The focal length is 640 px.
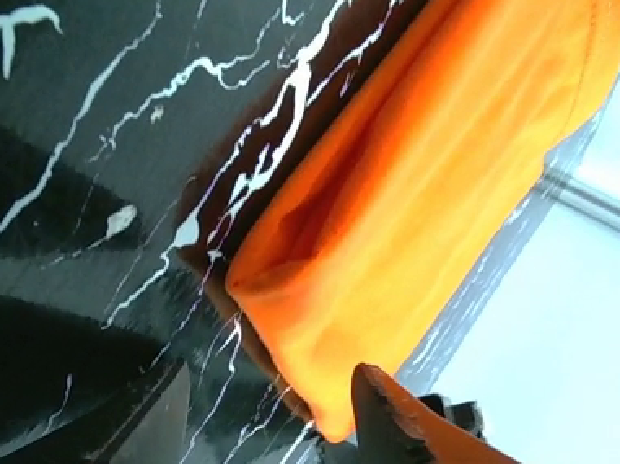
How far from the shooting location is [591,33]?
26.2 centimetres

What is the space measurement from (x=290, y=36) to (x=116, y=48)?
4.3 centimetres

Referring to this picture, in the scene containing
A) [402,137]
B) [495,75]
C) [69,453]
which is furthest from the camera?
[495,75]

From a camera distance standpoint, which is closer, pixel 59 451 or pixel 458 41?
pixel 59 451

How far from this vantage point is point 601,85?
289mm

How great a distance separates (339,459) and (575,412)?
0.537 meters

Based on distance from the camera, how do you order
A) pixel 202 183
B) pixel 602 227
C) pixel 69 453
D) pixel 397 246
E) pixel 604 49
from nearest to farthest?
pixel 69 453, pixel 202 183, pixel 397 246, pixel 604 49, pixel 602 227

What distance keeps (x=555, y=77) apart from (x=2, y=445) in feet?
0.775

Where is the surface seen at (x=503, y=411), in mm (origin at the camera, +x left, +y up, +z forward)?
(-241, -224, 785)

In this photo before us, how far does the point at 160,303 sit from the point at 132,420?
0.032 metres

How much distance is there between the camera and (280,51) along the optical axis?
0.122 metres

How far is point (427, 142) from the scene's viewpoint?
166mm

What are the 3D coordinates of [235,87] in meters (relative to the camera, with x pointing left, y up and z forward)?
(0.014, 0.026, 0.116)

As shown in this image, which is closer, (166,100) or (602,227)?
(166,100)

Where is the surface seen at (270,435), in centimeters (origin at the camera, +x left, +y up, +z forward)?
(1.6, -8.4, 25.6)

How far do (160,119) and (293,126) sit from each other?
0.044 meters

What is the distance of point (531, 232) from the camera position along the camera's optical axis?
0.777m

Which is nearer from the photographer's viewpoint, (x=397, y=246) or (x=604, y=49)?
(x=397, y=246)

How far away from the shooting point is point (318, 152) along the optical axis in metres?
0.150

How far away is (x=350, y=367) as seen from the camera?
0.241 metres

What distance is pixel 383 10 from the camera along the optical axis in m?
0.149

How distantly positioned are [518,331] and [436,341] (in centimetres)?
31.6

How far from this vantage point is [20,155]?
8.2 cm
